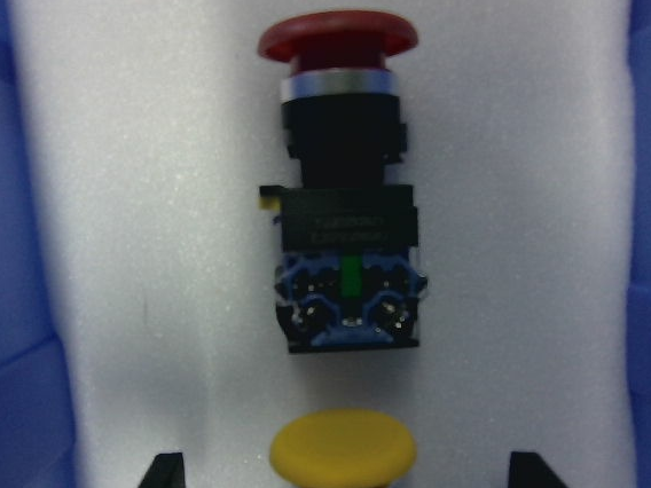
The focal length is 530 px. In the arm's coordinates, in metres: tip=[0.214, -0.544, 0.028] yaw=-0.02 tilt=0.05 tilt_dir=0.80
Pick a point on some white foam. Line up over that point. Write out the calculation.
White foam: pixel (153, 95)
Where the gripper would land: (351, 462)
Error right in the picture ≈ -0.055 m
Error up in the picture ≈ 0.109 m
Picture right, in the arm's axes = (cos(yaw), sin(yaw)) = (cos(-0.02), sin(-0.02)) = (1.000, -0.020)
Picture up, in the arm's axes = (-sin(yaw), cos(yaw)) = (0.020, 1.000)
Move = error right * picture right + error up * picture up = -0.055 * (1.000, -0.020) + 0.109 * (0.020, 1.000) = (-0.053, 0.110) m
New position = tip + move = (0.214, -0.544) + (-0.053, 0.110) = (0.161, -0.434) m
Length of the move = sqrt((-0.053)^2 + 0.110^2) = 0.122 m
Lined up already (within 0.02 m)? 0.122 >= 0.02, so no
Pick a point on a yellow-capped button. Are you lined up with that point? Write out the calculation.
Yellow-capped button: pixel (331, 450)
Where the gripper would land: (351, 462)
Error right in the picture ≈ -0.007 m
Error up in the picture ≈ 0.013 m
Picture right, in the arm's axes = (cos(yaw), sin(yaw)) = (cos(-0.02), sin(-0.02)) = (1.000, -0.020)
Picture up, in the arm's axes = (-sin(yaw), cos(yaw)) = (0.020, 1.000)
Move = error right * picture right + error up * picture up = -0.007 * (1.000, -0.020) + 0.013 * (0.020, 1.000) = (-0.007, 0.013) m
New position = tip + move = (0.214, -0.544) + (-0.007, 0.013) = (0.207, -0.531) m
Length of the move = sqrt((-0.007)^2 + 0.013^2) = 0.015 m
Lined up (within 0.02 m)? 0.015 < 0.02, so yes
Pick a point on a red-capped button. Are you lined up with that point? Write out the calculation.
Red-capped button: pixel (334, 38)
Where the gripper would land: (351, 462)
Error right in the picture ≈ -0.006 m
Error up in the picture ≈ 0.112 m
Picture right, in the arm's axes = (cos(yaw), sin(yaw)) = (cos(-0.02), sin(-0.02)) = (1.000, -0.020)
Picture up, in the arm's axes = (-sin(yaw), cos(yaw)) = (0.020, 1.000)
Move = error right * picture right + error up * picture up = -0.006 * (1.000, -0.020) + 0.112 * (0.020, 1.000) = (-0.004, 0.112) m
New position = tip + move = (0.214, -0.544) + (-0.004, 0.112) = (0.210, -0.432) m
Length of the move = sqrt((-0.004)^2 + 0.112^2) = 0.112 m
Lined up (within 0.02 m)? 0.112 >= 0.02, so no
